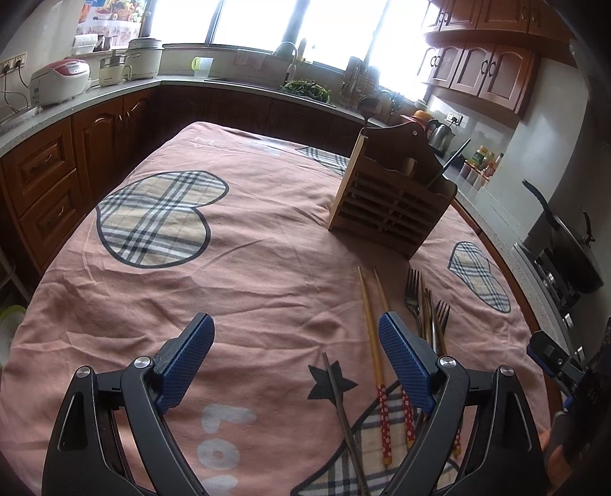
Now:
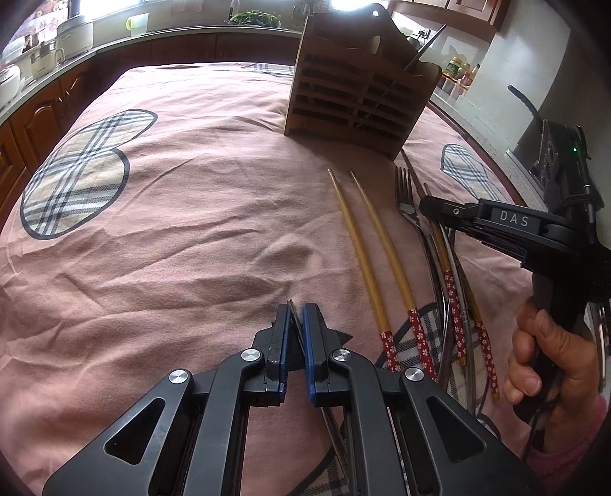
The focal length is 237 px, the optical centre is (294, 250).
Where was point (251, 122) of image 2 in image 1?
[304, 214]
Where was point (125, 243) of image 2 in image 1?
[210, 293]
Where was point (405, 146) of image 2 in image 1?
[421, 246]
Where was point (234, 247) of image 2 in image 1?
[289, 314]
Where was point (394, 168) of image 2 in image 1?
[407, 268]
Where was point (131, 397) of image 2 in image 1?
[201, 400]
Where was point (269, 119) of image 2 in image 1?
[318, 214]
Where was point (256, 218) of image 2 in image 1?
[305, 297]
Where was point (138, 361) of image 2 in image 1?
[212, 376]
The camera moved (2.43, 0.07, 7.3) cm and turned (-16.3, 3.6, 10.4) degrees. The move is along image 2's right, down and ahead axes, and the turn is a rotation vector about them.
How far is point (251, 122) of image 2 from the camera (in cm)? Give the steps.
In image 1: (304, 214)
Lens distortion: too large to triangulate
Depth ~ 23.2 cm
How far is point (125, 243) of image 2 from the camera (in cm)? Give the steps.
In image 1: (210, 293)
Lens distortion: too large to triangulate
Depth ~ 12.3 cm
